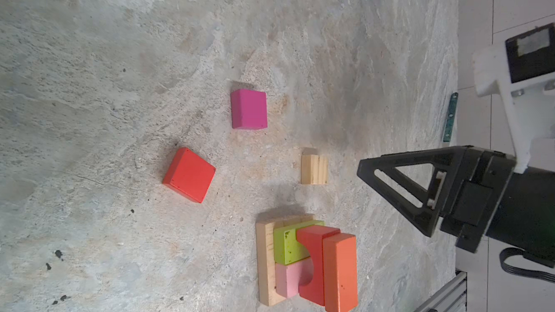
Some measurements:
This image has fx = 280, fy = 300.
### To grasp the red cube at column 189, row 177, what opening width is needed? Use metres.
0.033 metres

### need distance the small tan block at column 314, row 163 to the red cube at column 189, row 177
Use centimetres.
14.9 centimetres

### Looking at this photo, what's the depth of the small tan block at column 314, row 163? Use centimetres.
30.2 centimetres

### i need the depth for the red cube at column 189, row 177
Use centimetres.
21.1 centimetres

